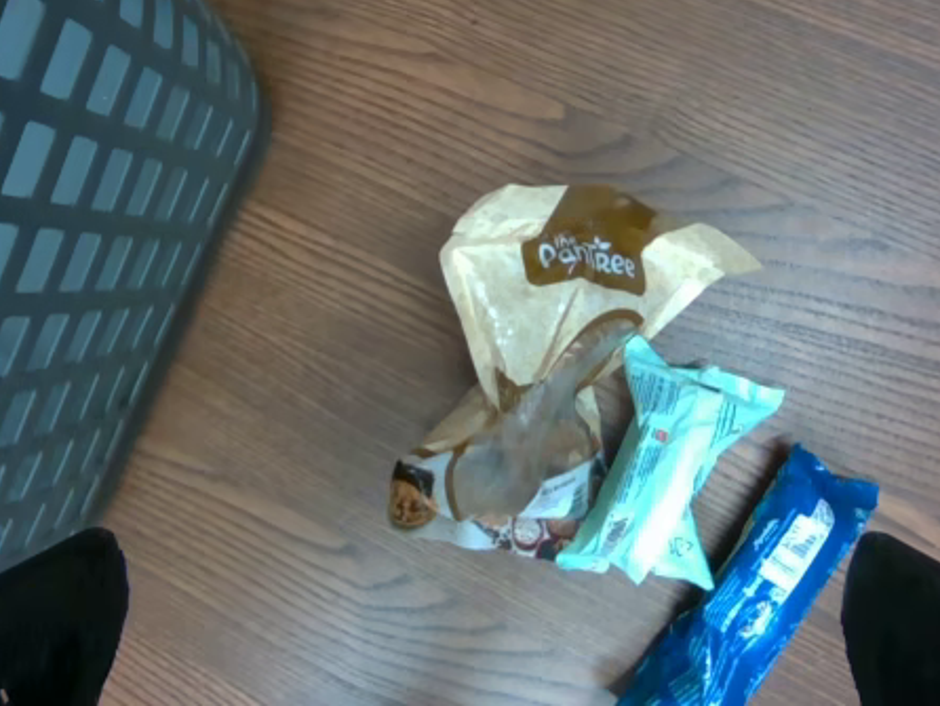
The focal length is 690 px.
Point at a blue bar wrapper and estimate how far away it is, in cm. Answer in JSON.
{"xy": [707, 667], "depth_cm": 33.9}
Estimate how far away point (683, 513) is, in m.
0.33
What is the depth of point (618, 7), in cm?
37.7
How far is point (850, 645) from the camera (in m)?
0.09
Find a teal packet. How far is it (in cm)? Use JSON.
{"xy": [700, 407], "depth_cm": 33.3}
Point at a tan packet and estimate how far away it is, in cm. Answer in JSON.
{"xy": [570, 264], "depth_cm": 31.2}
